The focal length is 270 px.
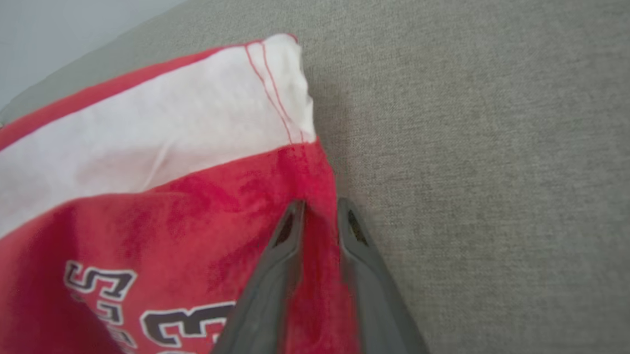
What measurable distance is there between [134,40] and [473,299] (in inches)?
13.33

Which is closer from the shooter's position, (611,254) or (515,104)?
(611,254)

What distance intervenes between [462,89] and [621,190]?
0.203ft

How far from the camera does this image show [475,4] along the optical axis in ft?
0.38

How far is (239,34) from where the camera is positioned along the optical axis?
185 millimetres

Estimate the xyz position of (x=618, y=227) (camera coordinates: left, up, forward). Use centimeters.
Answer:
(-9.1, -1.5, 7.1)

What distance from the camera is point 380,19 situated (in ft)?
0.45

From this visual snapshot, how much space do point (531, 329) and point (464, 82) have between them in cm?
9.0

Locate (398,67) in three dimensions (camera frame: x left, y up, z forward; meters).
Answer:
(-0.037, 0.048, 0.122)

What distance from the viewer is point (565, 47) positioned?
0.09m

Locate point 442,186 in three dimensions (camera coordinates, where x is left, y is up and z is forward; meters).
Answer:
(-0.047, -0.004, 0.098)

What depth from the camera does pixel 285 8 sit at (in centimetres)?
17.6

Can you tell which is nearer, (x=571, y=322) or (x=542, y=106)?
(x=571, y=322)

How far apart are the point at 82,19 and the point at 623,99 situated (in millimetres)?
683

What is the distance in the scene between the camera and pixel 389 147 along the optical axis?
0.366 ft

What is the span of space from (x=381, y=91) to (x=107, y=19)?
0.57m

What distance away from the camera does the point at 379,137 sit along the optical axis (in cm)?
11.5

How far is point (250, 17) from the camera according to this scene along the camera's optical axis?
189 mm

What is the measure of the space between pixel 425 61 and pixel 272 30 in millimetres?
98

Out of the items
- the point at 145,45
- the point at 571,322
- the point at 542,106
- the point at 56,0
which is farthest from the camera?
the point at 56,0

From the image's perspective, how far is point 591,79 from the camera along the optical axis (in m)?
0.09

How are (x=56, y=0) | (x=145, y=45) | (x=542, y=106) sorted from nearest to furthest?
(x=542, y=106), (x=145, y=45), (x=56, y=0)

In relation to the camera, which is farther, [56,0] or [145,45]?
[56,0]
